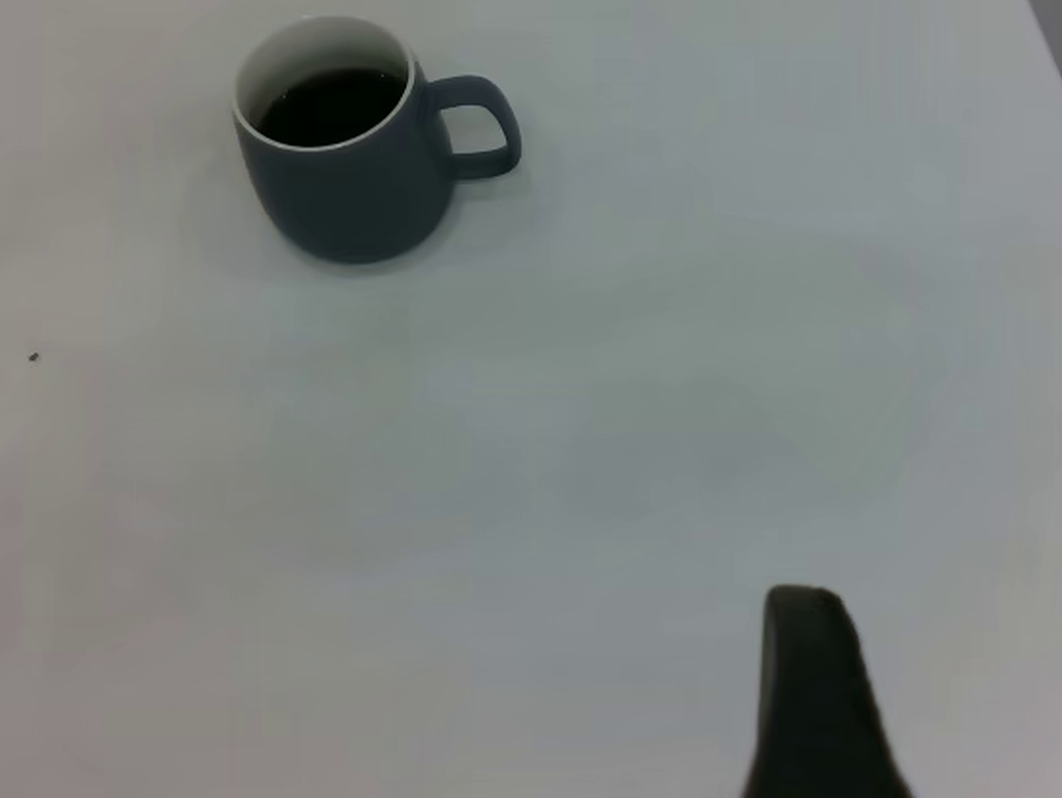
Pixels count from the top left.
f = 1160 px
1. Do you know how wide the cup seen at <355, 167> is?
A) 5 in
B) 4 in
B
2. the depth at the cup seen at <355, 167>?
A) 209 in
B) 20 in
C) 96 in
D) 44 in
B
